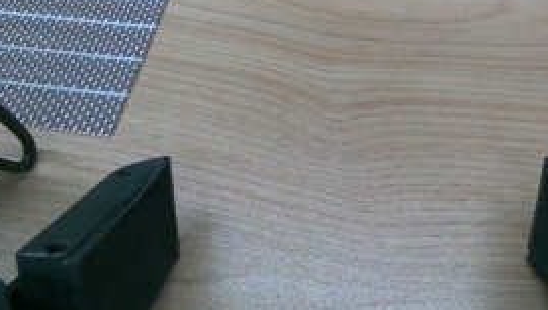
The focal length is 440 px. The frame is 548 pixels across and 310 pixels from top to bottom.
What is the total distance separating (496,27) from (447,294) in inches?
3.32

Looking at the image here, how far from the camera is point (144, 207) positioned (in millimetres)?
80

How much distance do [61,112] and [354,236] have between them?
0.284 ft

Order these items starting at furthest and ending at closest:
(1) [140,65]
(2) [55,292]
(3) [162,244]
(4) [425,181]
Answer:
(1) [140,65] → (4) [425,181] → (3) [162,244] → (2) [55,292]

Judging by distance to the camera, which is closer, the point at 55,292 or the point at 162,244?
the point at 55,292

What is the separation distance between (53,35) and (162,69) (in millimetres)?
38

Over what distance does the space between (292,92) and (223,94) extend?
19mm

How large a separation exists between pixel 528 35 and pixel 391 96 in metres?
0.05

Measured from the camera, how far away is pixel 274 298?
0.322 ft

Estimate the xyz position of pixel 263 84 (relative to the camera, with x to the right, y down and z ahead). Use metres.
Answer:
(-0.003, -0.020, 0.126)

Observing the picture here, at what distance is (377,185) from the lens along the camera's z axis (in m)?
0.11

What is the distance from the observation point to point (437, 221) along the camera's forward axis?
0.10 meters

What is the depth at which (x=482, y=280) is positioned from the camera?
0.314 ft

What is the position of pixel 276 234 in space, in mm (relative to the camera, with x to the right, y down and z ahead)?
(1, 19, 105)

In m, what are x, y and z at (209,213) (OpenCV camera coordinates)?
(-0.015, 0.014, 0.109)

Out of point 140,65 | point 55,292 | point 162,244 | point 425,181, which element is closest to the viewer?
point 55,292

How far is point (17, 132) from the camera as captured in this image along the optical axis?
0.368 ft

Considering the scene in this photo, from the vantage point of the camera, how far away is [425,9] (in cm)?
13.5

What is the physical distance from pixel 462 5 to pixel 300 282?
10.0 centimetres

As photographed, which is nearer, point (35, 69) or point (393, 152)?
point (393, 152)

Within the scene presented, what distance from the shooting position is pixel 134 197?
0.258ft

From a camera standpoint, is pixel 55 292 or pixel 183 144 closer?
pixel 55 292

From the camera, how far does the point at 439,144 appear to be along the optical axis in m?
0.11
